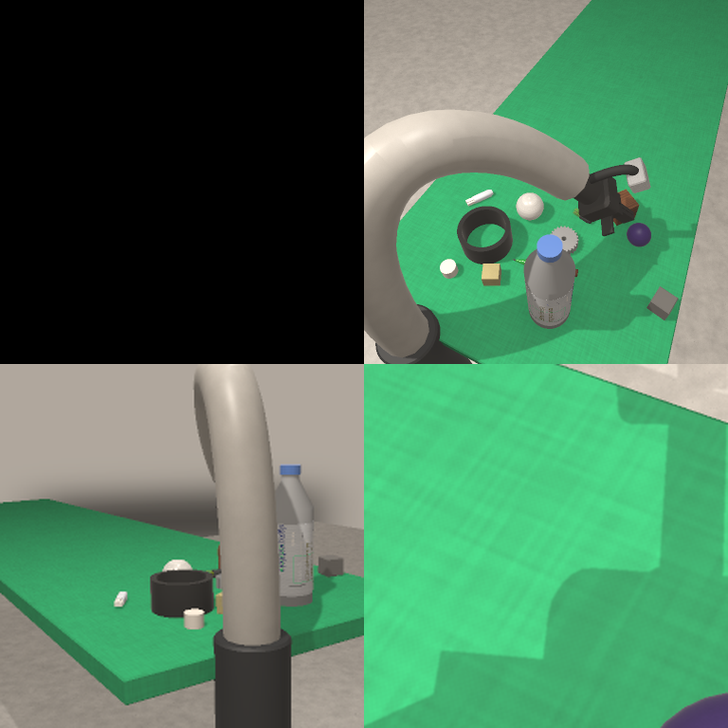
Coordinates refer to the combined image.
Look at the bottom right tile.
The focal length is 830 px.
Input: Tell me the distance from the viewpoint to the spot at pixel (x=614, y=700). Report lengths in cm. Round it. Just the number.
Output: 19
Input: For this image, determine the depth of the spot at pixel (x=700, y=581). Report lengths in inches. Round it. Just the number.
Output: 8
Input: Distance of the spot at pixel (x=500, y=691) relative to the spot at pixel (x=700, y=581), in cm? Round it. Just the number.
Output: 5
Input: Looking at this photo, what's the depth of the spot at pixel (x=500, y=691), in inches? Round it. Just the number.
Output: 8
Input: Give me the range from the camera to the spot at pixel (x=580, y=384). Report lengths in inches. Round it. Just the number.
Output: 10
